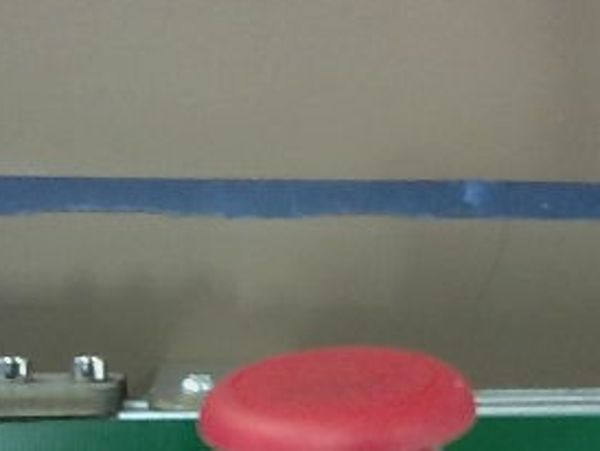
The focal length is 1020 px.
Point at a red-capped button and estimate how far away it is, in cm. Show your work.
Pixel: (336, 406)
Opposite edges: (201, 417), (474, 401)
Apparent size = √((474 - 201)² + (417 - 401)²) = 273 px
Physical size ≈ 4.0 cm
Depth = focal length × physical size / apparent size = 1020 × 4.0 / 273 = 14.9 cm
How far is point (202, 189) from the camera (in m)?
0.255
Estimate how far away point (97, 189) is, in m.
0.253
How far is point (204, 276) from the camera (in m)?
0.257
